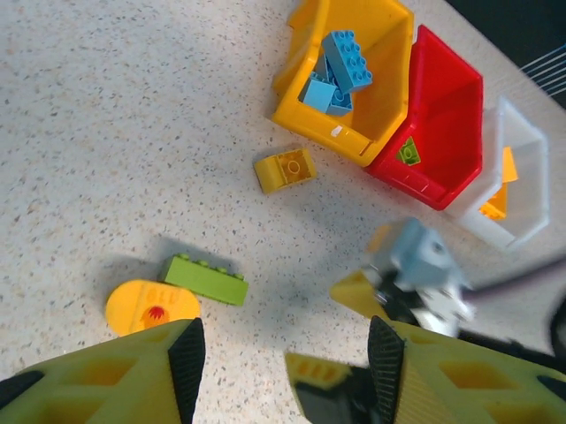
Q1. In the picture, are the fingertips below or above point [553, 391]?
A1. above

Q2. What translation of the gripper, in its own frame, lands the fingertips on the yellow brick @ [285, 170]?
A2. left 4 mm; down 41 mm; forward 243 mm

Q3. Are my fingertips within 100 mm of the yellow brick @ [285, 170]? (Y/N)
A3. N

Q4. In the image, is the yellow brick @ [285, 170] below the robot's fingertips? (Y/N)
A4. N

